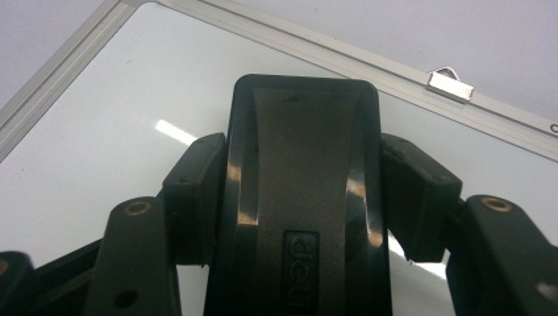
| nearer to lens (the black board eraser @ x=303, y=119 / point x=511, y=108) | The black board eraser @ x=303, y=119. |
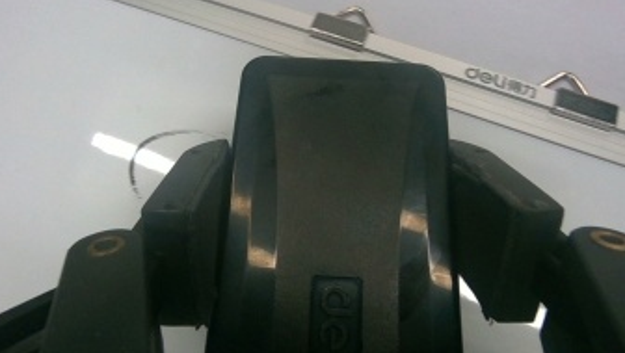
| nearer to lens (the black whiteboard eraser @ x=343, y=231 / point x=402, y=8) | The black whiteboard eraser @ x=343, y=231. |
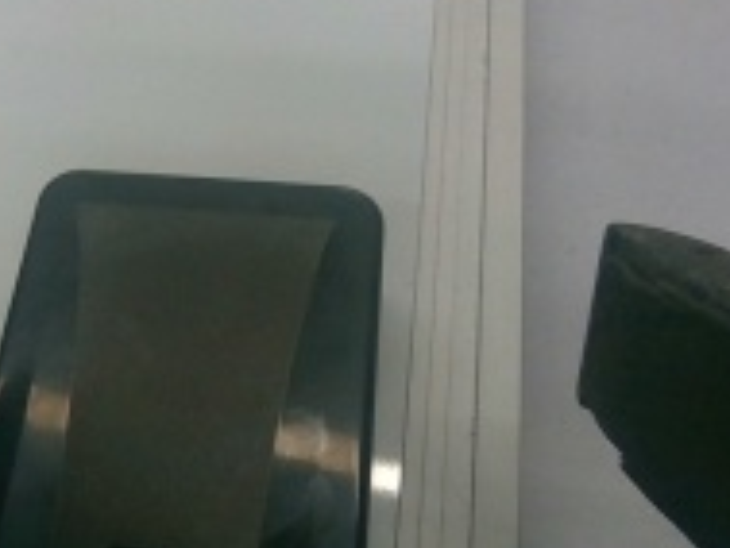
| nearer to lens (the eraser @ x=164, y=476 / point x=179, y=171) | The eraser @ x=164, y=476. |
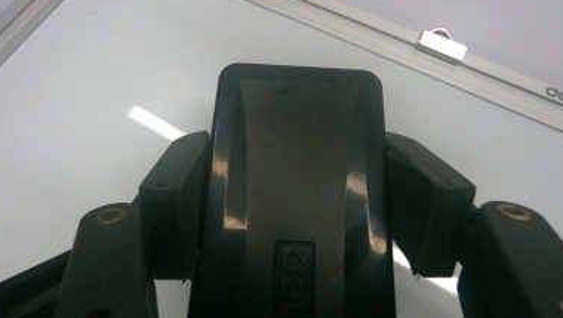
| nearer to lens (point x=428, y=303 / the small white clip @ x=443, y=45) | Point x=428, y=303. |
